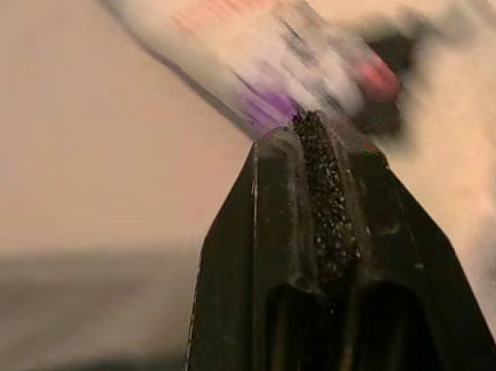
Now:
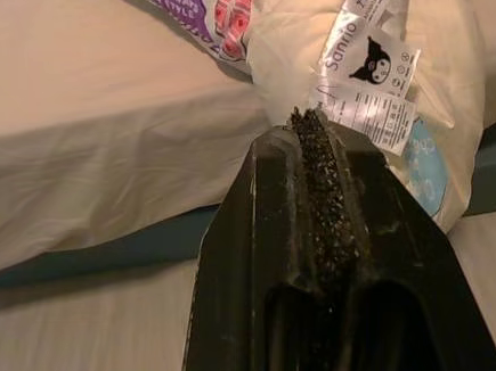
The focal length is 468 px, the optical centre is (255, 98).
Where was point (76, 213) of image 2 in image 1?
[129, 335]
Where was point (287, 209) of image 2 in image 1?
on the gripper
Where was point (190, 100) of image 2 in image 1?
hidden
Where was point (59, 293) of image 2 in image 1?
out of view
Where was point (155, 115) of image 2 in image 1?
hidden
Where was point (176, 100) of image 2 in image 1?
hidden
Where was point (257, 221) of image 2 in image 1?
on the gripper
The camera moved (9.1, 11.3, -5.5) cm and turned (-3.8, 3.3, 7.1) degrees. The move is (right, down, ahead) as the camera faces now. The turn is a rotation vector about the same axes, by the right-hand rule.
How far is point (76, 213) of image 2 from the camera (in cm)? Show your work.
Match in image 1: (129, 335)
Lens distortion: small
Without the rotation = (129, 335) rotated by (3.8, -3.3, -7.1) degrees = (132, 315)
Parallax in y = 315 − 213 = 102 px
Pixels from centre = 315 − 98 = 217 px
Depth = (focal length × move down − pixels from centre × move ahead) ÷ parallax = (468 × 11.3 − 217 × (-5.5)) ÷ 102 = (5288.4 − (-1193.5)) ÷ 102 = 6481.9 ÷ 102 = 63.5 cm
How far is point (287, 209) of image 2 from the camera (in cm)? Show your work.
Match in image 1: it moves with the camera, so can't triangulate
Depth by eye ≈ 6.9 cm
